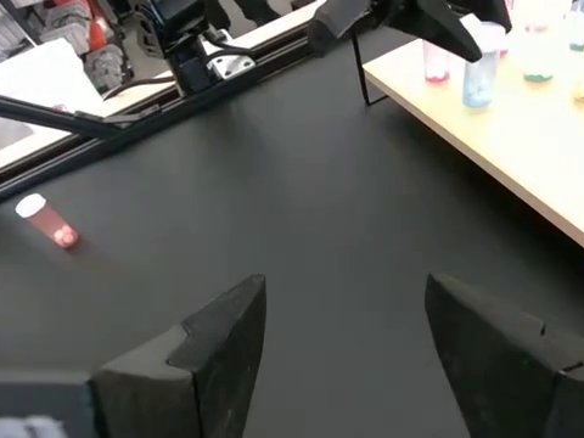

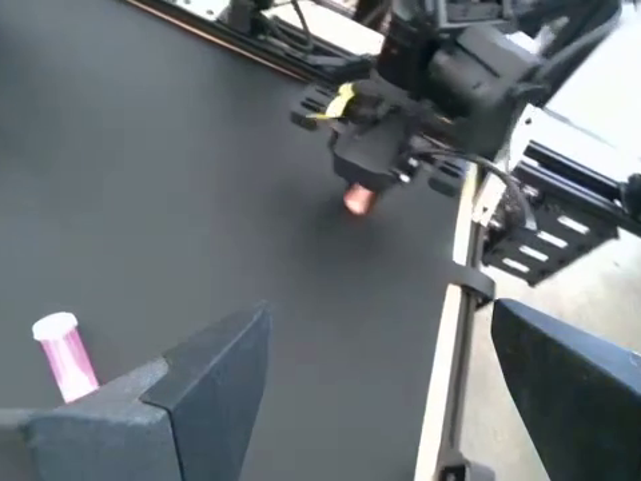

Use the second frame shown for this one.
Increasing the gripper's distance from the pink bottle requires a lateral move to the right.
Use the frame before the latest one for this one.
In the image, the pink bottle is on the left.
